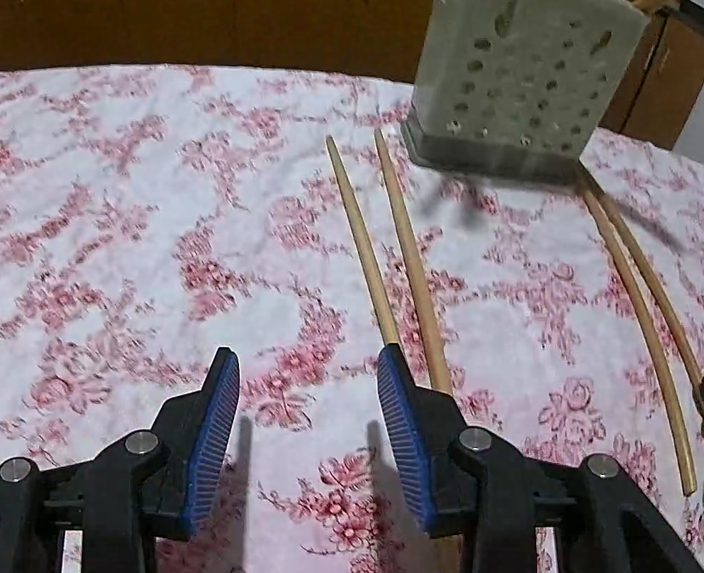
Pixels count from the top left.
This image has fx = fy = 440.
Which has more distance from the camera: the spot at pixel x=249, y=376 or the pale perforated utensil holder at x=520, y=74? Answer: The pale perforated utensil holder at x=520, y=74 is more distant.
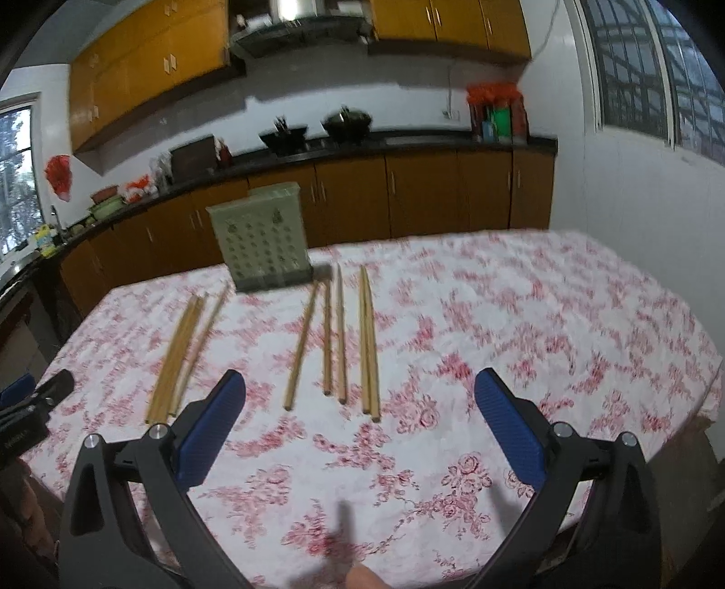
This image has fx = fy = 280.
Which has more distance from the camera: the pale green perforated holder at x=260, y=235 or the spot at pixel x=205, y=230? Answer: The spot at pixel x=205, y=230 is more distant.
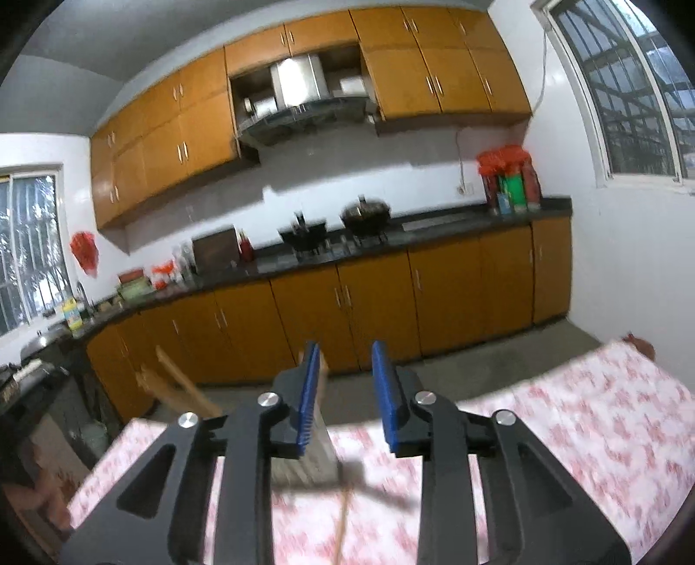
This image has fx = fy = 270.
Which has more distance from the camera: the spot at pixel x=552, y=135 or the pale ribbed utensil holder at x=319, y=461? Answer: The spot at pixel x=552, y=135 is more distant.
